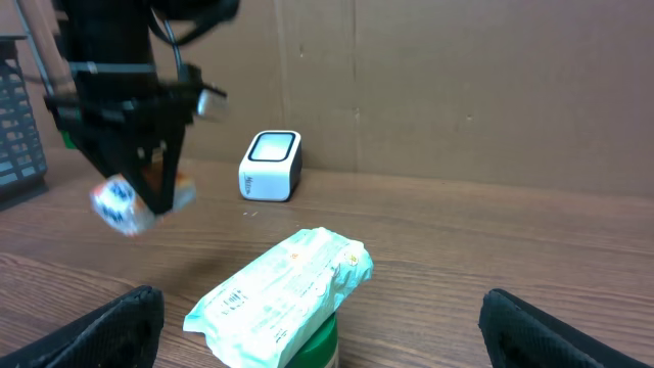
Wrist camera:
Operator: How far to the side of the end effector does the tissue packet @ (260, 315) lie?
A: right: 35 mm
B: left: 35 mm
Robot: B: left: 35 mm
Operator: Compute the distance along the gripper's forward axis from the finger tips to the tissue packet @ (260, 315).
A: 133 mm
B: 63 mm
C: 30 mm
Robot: B: 63 mm
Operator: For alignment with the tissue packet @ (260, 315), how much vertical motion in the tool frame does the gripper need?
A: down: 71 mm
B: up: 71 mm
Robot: A: down: 71 mm
